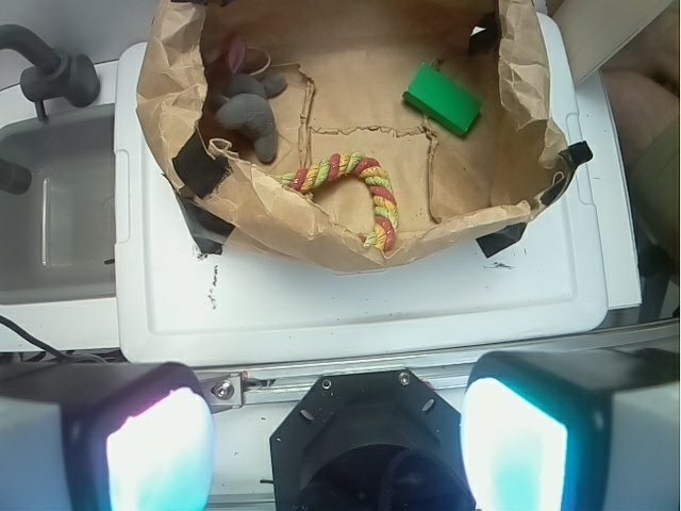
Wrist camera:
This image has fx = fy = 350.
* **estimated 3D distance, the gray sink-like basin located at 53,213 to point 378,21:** 38 centimeters
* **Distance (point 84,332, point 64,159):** 19 centimeters
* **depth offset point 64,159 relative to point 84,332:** 5 centimeters
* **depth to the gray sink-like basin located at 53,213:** 36 centimeters
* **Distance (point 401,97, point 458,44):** 7 centimeters
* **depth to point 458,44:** 29 centimeters
